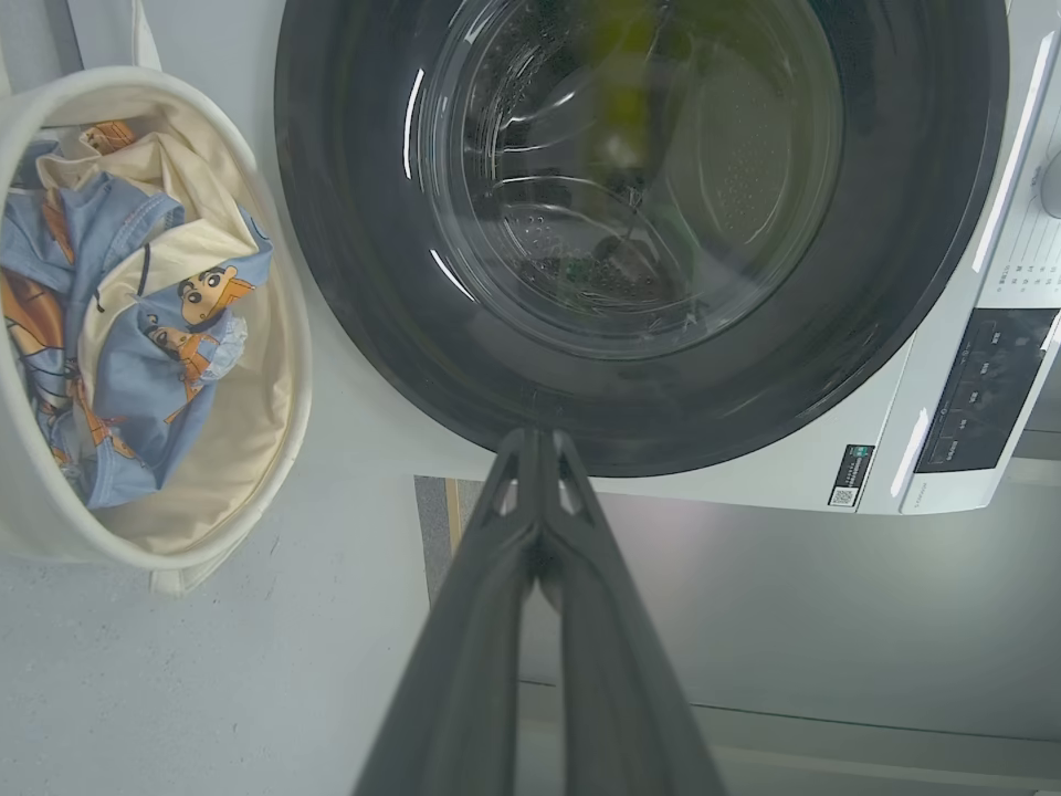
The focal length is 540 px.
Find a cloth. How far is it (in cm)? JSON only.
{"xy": [136, 250], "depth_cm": 32.0}
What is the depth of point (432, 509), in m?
1.40
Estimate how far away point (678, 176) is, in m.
0.42
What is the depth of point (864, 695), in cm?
166.8
